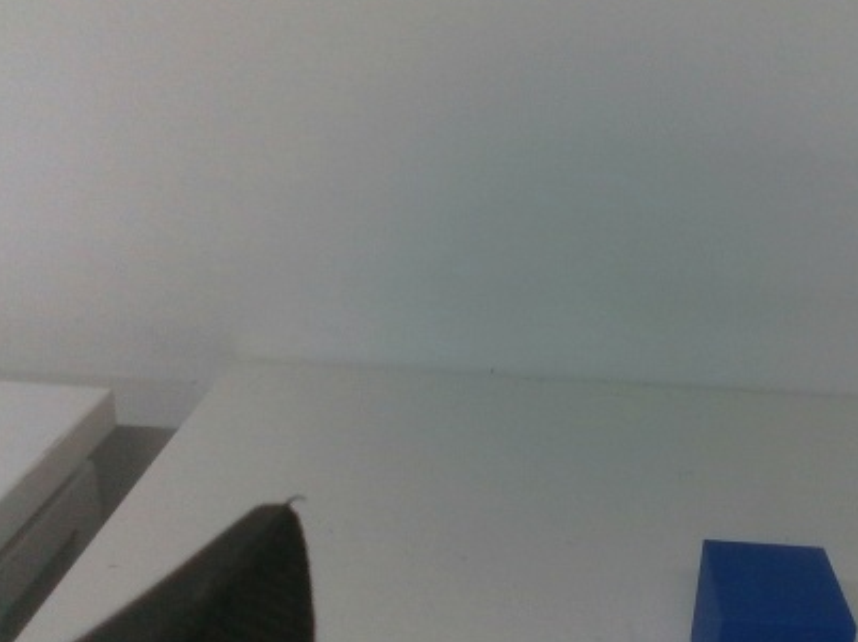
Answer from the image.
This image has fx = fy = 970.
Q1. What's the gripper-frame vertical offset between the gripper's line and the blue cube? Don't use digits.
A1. One hundred fifty-eight millimetres down.

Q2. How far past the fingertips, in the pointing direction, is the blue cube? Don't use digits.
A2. One hundred eighty-six millimetres.

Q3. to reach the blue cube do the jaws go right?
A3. Yep.

